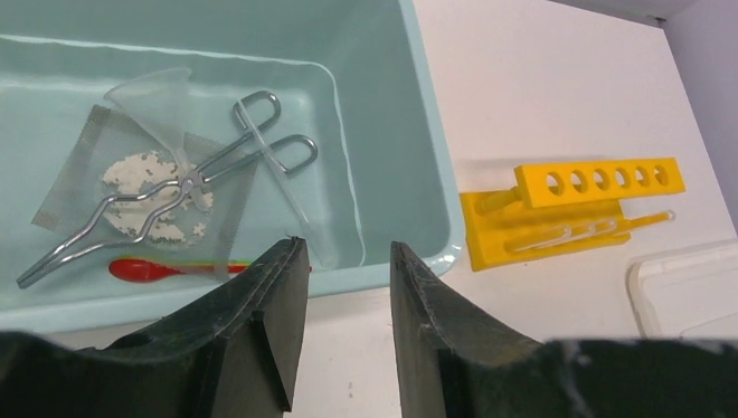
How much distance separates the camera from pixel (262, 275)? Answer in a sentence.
From where the picture was taken, pixel (262, 275) is about 0.11 meters away.
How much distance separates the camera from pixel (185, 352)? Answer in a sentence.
From where the picture was taken, pixel (185, 352) is about 0.06 meters away.
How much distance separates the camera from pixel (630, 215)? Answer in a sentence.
From where the picture was taken, pixel (630, 215) is about 0.61 meters away.
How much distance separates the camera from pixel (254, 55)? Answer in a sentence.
From where the picture was taken, pixel (254, 55) is about 0.38 meters away.
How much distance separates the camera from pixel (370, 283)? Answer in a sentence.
From where the picture was taken, pixel (370, 283) is about 0.26 meters away.
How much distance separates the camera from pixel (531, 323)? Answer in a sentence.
From where the picture was taken, pixel (531, 323) is about 0.49 meters away.
